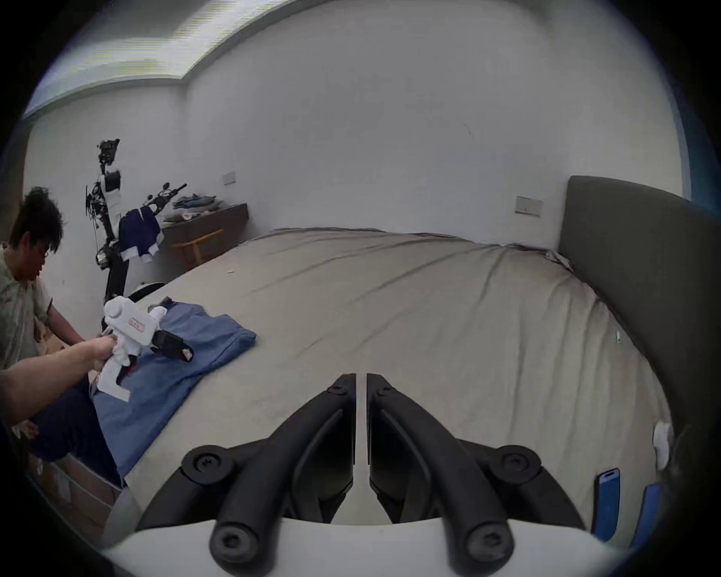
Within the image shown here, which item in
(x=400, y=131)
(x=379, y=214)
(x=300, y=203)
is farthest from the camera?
(x=300, y=203)

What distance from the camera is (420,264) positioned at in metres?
0.823

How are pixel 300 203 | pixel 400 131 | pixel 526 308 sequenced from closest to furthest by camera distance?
pixel 526 308
pixel 400 131
pixel 300 203

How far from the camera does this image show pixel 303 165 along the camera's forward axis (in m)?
1.248

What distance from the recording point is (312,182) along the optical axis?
129.3 centimetres

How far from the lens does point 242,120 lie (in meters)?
1.173

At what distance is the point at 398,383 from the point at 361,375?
0.231 ft

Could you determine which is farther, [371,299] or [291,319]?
[371,299]

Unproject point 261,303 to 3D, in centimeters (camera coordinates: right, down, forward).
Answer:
(-30.6, 4.4, 61.2)

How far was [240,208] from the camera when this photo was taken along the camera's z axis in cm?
148.5

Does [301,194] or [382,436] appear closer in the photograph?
[382,436]

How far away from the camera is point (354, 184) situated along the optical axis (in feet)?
3.997

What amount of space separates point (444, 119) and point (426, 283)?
3.103ft

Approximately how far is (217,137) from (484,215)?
7.207 ft

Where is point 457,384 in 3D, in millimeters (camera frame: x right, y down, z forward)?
(177, 175, 340)

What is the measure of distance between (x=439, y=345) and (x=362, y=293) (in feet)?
0.942

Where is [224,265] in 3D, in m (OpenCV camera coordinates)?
(-0.680, -0.117, 0.931)

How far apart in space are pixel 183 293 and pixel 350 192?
1074mm

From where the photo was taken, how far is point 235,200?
5.126ft

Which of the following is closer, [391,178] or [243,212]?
[391,178]

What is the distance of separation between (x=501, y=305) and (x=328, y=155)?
1252 millimetres

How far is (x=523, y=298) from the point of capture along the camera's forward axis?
56.5 centimetres

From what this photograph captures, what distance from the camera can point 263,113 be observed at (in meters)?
1.112
